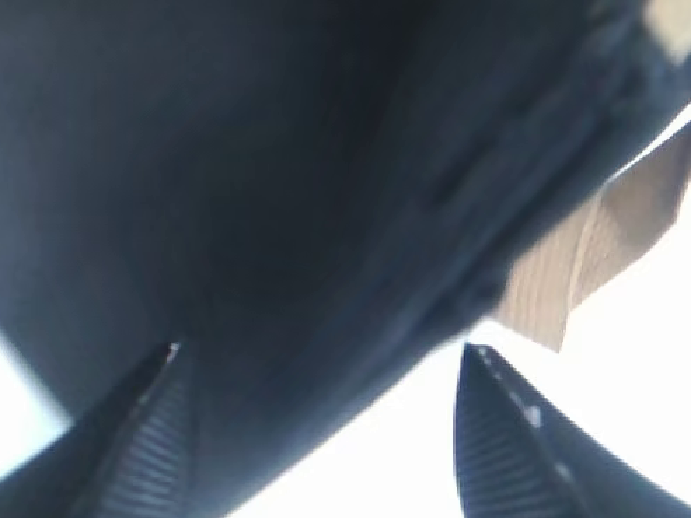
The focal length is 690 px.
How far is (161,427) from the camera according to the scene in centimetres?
9.6

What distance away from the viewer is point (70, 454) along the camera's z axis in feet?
0.268

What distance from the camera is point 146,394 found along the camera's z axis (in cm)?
9.6

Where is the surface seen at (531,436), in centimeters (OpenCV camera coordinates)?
(2.3, 2.2, 8.9)

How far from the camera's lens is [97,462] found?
80mm

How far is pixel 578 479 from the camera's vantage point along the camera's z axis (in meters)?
0.081

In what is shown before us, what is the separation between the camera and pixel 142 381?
0.328 feet

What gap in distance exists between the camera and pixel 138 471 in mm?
87

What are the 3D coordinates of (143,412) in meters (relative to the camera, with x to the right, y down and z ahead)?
(-0.027, 0.020, 0.092)

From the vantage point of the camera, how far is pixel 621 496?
78 mm

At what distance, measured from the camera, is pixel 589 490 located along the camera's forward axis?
7.9cm
